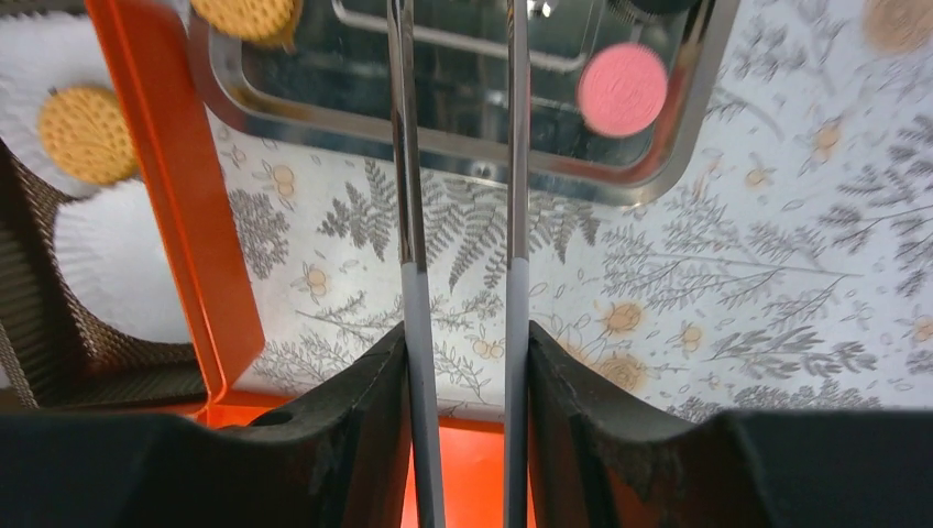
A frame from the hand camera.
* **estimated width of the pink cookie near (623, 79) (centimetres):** 4.5
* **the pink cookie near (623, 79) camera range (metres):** 0.241
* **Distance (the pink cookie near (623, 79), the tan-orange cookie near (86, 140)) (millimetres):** 273
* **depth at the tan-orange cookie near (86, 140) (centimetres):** 23.7
